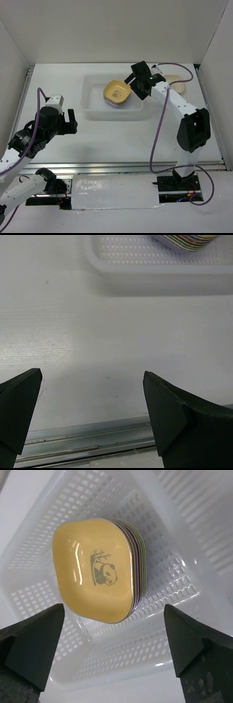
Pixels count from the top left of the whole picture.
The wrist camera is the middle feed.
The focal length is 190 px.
- In this image, is the metal rail at pixel (89, 439) less than 13 cm from the tips of the fingers? Answer yes or no.
- no
